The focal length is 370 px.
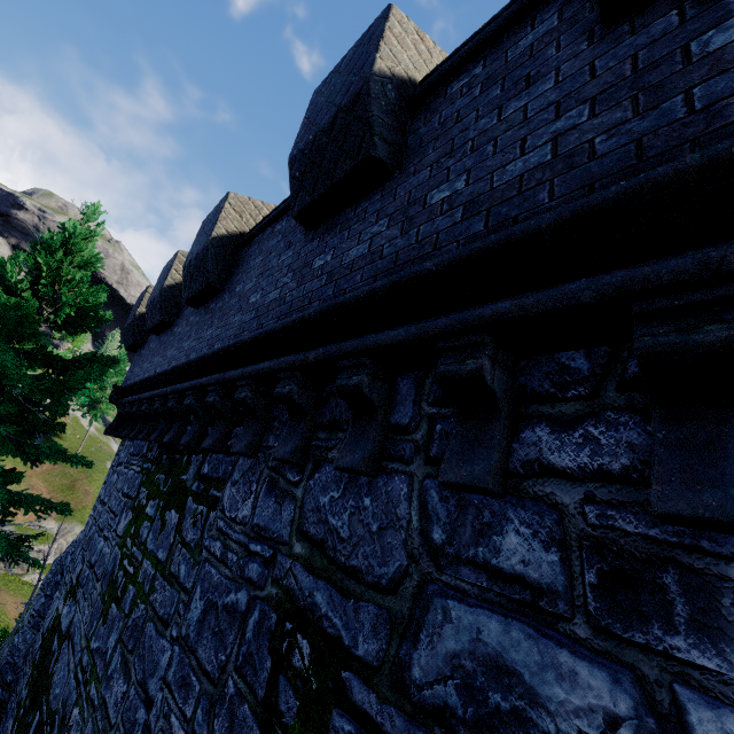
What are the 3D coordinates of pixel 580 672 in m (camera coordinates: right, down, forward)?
(0.89, 1.26, 1.52)

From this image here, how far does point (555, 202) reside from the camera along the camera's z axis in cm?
188

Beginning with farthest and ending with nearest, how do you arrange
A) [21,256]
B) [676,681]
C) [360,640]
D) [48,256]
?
[48,256], [21,256], [360,640], [676,681]

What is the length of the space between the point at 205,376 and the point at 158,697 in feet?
12.3

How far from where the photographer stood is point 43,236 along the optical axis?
34.4 ft

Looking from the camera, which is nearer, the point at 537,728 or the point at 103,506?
the point at 537,728

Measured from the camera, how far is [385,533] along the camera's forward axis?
2498 mm

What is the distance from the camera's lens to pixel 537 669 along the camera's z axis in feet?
5.34

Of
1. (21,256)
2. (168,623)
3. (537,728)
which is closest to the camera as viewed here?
(537,728)

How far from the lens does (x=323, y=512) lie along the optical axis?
9.96 feet

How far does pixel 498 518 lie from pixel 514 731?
2.83 ft

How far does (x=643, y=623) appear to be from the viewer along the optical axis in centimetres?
144

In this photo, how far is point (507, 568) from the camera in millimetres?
1868

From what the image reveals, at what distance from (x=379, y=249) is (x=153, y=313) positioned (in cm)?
771

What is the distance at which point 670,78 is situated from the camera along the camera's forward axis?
1.67 meters

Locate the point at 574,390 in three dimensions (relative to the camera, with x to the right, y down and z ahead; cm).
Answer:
(110, 13, 196)

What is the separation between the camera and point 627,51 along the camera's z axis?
6.26 feet

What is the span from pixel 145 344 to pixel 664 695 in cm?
1189

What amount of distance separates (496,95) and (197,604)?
5.42 metres

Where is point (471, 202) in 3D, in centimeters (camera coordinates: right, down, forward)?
(68, -106, 236)

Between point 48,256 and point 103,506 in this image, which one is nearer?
point 103,506

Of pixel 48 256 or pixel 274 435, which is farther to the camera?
pixel 48 256

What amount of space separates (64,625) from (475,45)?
11.4 m
